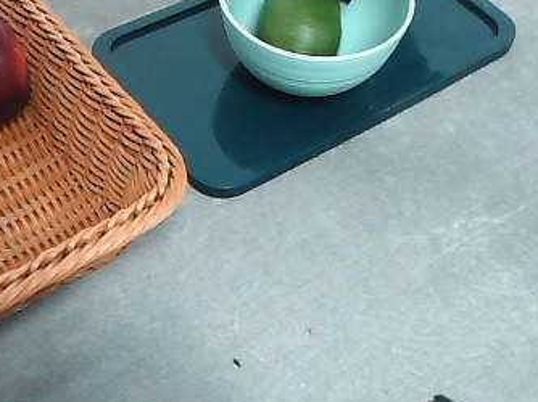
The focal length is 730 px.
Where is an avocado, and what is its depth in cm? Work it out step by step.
Pixel: (298, 20)
Edges: (263, 5), (339, 20)
Apparent size = sqrt((339 - 263)^2 + (20 - 5)^2) = 77 px
Actual size ≈ 5.1 cm
Depth = focal length * actual size / apparent size = 730 * 5.1 / 77 = 48.4 cm
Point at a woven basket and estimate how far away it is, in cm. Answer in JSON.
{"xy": [26, 203], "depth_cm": 41.9}
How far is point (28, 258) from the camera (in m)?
0.397
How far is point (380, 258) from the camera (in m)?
0.412
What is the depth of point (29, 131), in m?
0.447
